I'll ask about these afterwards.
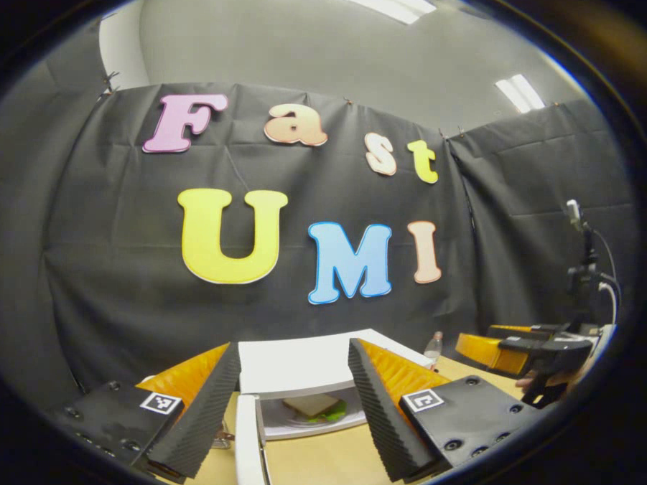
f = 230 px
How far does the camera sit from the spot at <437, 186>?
About 110.9 cm
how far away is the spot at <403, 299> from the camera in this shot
About 89.0 cm
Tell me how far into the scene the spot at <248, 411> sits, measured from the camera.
About 26.5 cm
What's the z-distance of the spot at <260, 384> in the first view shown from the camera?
About 35.0 cm
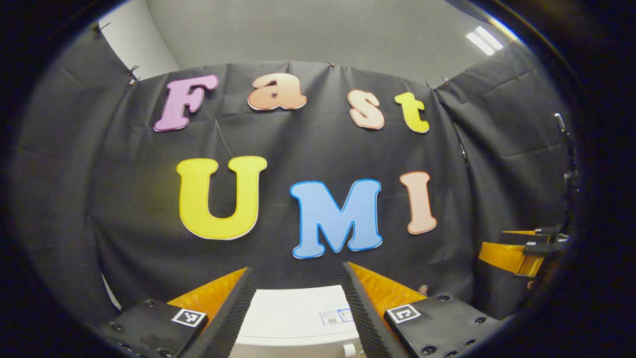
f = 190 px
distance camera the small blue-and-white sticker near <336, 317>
About 33.4 cm
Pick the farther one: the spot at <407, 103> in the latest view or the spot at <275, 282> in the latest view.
The spot at <407, 103> in the latest view
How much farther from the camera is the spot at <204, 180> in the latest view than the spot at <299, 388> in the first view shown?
22.2 cm
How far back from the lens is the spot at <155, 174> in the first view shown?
About 55.3 cm
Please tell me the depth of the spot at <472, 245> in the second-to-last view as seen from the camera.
About 107.2 cm
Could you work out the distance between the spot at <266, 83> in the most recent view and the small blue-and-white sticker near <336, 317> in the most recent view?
About 98.4 cm
